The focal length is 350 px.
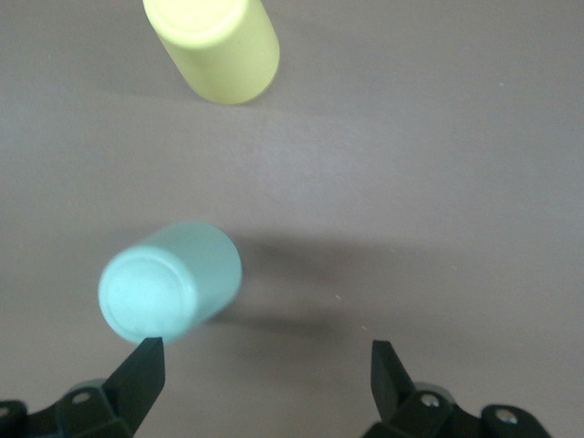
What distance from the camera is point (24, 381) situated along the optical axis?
0.937 feet

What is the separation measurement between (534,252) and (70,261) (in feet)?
1.179

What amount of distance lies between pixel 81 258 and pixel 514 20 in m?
0.374

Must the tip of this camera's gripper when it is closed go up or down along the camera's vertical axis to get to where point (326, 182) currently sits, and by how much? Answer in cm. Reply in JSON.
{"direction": "up", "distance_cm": 8.9}

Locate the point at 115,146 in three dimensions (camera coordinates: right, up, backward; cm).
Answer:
(-13.8, 5.7, -27.1)

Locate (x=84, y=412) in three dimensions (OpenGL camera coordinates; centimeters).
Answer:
(-6.0, -5.5, -10.0)

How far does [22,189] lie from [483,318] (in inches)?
14.70

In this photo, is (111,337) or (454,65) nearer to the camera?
(454,65)

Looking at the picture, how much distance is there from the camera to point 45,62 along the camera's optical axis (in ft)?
0.883

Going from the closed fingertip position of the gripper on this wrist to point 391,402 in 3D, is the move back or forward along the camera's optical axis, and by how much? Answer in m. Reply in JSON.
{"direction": "back", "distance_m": 0.046}

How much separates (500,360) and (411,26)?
0.262m

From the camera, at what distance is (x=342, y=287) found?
0.271 metres

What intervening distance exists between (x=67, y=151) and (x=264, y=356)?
222mm

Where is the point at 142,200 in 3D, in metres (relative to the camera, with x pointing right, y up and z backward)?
(-0.118, 0.016, -0.273)

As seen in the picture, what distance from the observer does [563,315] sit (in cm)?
26.6

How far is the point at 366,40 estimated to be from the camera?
26.0 cm

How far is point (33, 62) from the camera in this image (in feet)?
0.884

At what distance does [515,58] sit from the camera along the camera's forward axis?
257 mm

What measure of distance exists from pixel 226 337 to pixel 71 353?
12.8cm

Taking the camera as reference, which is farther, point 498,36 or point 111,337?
point 111,337

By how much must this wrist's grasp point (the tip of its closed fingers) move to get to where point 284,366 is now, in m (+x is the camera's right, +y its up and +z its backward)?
(0.003, -0.055, -0.113)

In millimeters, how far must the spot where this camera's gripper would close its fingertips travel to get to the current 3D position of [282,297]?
110

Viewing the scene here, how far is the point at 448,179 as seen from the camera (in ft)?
0.865

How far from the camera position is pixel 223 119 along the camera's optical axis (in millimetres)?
267
